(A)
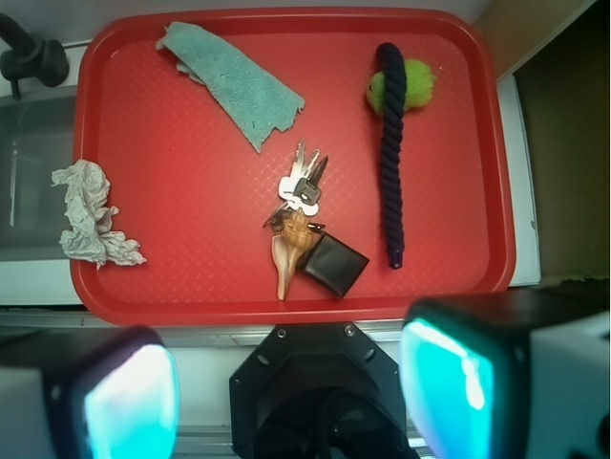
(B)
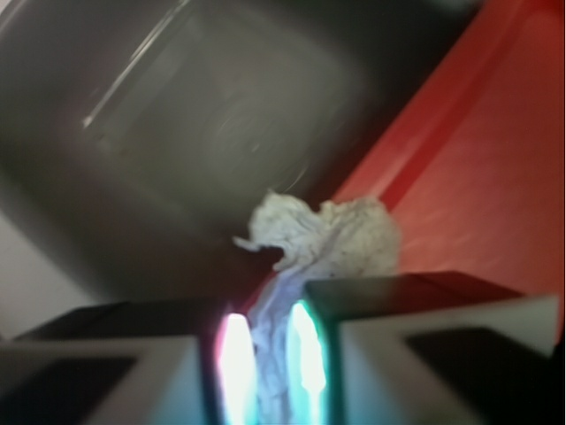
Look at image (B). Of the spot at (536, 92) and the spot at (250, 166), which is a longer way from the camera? The spot at (250, 166).
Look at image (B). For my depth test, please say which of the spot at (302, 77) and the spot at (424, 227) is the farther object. The spot at (302, 77).
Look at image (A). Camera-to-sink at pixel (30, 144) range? 30.4 centimetres.
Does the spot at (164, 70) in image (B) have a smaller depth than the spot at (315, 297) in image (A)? Yep.
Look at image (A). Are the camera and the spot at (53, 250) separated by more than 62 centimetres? Nope.
